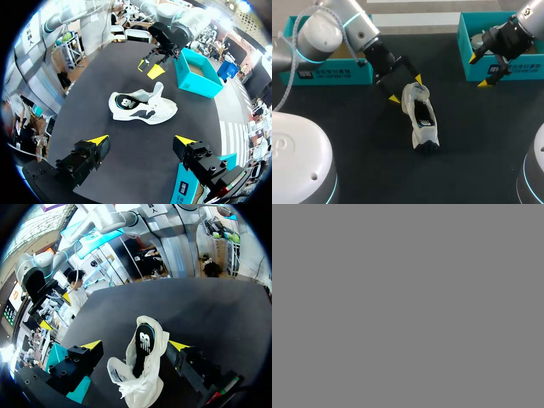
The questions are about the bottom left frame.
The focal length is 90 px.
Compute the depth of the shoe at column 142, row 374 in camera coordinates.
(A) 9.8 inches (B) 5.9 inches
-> (B)
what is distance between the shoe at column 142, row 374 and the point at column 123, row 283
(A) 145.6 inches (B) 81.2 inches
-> (B)
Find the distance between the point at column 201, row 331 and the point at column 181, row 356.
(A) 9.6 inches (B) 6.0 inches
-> (A)
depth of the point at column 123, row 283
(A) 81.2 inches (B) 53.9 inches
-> (A)
